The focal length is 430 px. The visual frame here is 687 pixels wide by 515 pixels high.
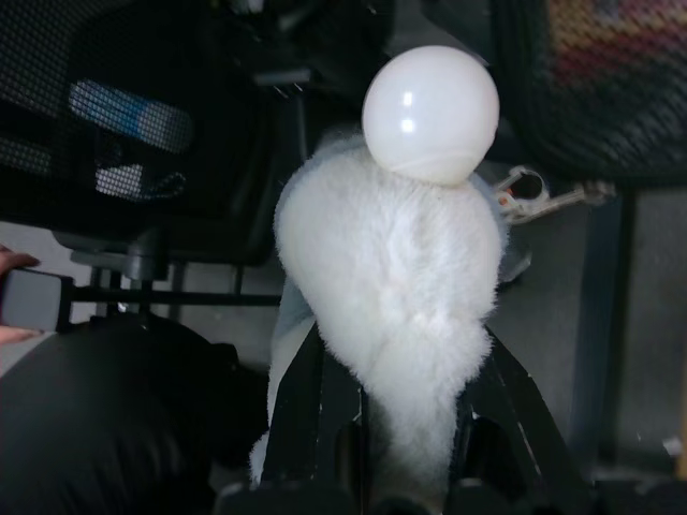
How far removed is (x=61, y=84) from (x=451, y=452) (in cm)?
50.4

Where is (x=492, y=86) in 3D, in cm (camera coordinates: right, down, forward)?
(2.7, -3.0, 7.3)

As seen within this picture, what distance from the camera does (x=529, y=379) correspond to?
6.9 centimetres

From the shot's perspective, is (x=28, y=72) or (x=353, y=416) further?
(x=28, y=72)

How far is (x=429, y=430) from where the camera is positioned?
6.6cm

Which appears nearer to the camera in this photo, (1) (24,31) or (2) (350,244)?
(2) (350,244)

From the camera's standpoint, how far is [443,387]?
6.5cm

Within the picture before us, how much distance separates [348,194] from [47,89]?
0.474m

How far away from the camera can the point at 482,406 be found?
0.210ft

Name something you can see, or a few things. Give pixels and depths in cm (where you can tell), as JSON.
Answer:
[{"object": "white fluffy charm", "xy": [403, 269], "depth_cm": 6.5}, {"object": "black mesh chair", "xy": [130, 119]}, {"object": "white ball", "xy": [429, 113], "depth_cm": 6.5}]

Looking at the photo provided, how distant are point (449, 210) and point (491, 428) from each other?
0.034 metres

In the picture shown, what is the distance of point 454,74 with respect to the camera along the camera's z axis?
0.215ft

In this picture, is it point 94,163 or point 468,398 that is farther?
point 94,163

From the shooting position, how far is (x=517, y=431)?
6.2cm

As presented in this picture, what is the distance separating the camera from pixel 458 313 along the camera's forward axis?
67 millimetres

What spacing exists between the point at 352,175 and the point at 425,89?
0.057 feet

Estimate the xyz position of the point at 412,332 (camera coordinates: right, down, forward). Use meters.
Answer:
(0.012, 0.012, 0.066)

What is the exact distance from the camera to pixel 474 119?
6.6 cm
